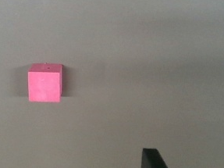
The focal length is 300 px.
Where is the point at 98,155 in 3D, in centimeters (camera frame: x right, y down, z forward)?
(-3.1, 15.5, 68.0)

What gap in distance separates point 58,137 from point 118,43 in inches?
9.45

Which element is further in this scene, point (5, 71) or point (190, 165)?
point (190, 165)

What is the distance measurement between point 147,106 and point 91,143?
0.144 metres

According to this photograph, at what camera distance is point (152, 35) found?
0.608m

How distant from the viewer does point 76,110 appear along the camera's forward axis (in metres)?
0.642

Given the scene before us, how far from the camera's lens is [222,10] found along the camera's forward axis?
1.991 ft

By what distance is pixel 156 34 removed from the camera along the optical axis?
1.997 ft

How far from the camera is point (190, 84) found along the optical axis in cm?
64.8

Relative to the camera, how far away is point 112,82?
0.630 m

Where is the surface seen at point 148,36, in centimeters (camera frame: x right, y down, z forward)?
(7.1, -9.5, 60.8)

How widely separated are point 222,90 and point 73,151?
1.115 feet

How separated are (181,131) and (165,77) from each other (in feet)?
0.413

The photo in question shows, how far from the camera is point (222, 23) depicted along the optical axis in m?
0.615

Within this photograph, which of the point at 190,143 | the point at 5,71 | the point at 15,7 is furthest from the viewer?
the point at 190,143

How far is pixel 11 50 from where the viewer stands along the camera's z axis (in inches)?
23.17

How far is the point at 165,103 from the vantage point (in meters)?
0.656

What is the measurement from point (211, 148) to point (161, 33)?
27.6 cm

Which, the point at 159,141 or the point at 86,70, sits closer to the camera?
the point at 86,70

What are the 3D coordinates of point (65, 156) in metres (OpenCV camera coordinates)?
(-0.102, 0.158, 0.674)

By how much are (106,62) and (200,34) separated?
193mm

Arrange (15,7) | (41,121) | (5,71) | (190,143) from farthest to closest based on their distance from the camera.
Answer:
(190,143), (41,121), (5,71), (15,7)
